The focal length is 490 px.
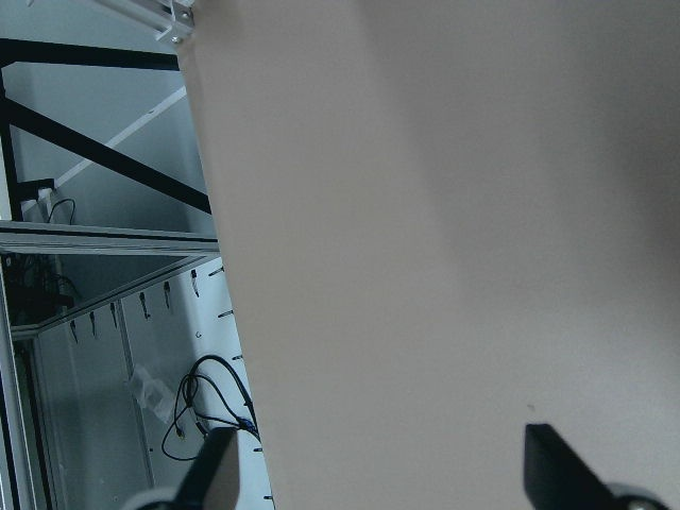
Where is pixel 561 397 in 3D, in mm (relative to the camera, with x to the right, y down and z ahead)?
(156, 99, 348)

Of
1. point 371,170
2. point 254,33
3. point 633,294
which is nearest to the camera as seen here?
point 633,294

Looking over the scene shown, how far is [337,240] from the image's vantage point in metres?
0.459

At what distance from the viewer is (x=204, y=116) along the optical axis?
572mm

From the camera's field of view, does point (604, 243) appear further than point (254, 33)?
No

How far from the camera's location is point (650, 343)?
1.049 ft

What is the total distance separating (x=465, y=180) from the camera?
39.5cm

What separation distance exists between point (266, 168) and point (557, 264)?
0.298m

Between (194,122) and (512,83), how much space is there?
364 millimetres

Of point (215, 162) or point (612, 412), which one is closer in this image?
point (612, 412)

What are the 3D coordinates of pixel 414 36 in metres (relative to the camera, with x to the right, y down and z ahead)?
(0.065, -0.193, 0.431)

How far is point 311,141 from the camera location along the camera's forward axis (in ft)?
1.586

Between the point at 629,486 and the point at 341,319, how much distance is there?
247 mm

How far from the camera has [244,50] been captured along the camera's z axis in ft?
1.791

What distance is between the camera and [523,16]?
380 millimetres

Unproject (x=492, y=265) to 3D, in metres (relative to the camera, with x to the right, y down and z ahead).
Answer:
(0.117, 0.006, 0.379)

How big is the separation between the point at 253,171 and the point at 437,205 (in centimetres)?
21.3

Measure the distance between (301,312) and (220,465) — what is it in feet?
1.171

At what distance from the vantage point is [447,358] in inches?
15.53

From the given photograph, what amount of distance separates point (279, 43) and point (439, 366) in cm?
36.4

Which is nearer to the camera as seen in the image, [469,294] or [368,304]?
[469,294]

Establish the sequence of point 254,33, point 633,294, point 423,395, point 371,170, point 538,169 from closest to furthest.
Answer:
point 633,294 < point 538,169 < point 423,395 < point 371,170 < point 254,33

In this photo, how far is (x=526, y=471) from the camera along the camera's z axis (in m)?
0.135
